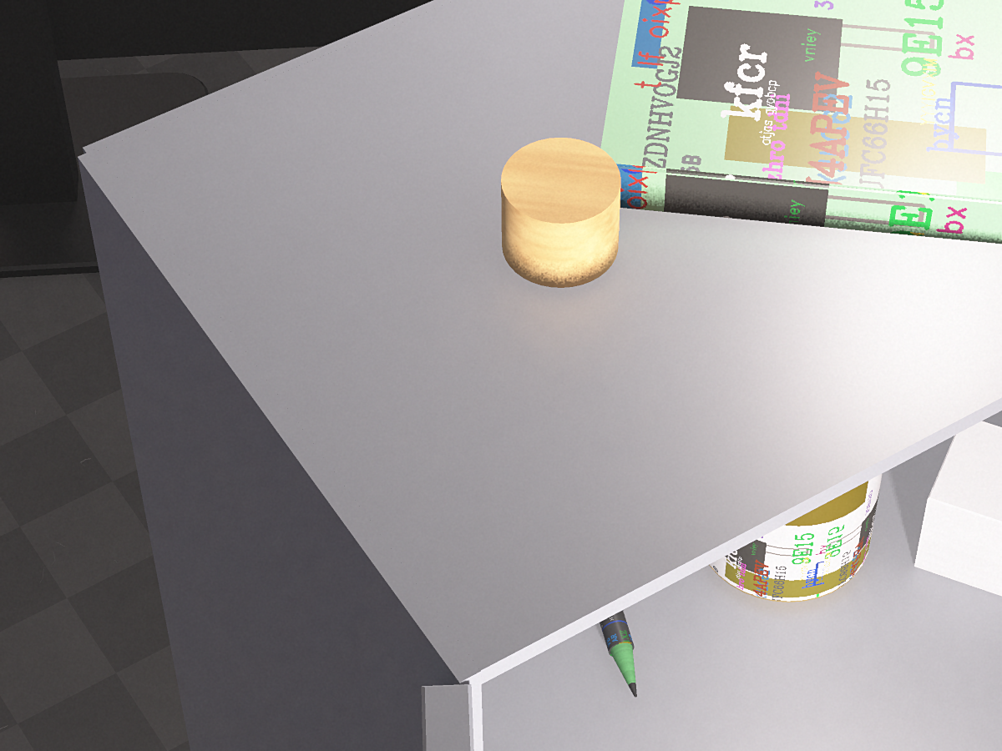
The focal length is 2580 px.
Q: the point at <565, 713> vs the point at <479, 128>, which is further away
Reply in plain English.
A: the point at <565, 713>
Q: the point at <690, 1> vs the point at <499, 511>, which is further away
Reply in plain English.
A: the point at <690, 1>
Q: the cylinder @ <560, 212> vs the point at <898, 686>, which is further away
Reply in plain English.
A: the point at <898, 686>
Q: what is distance of the point at <306, 299> to the camera
Reply in plain English.
A: Approximately 809 mm.
Q: Report the depth value at the point at <966, 232>. Reply in plain English.
A: Its depth is about 820 mm.
Q: Measure how far the cylinder @ <560, 212> and the point at <690, 1> are from each other. Reply in plain English.
A: That's roughly 117 mm.
Q: Measure how far the point at <479, 128> and the point at <565, 713> are from each other. Reply in plain English.
A: 289 mm or so.
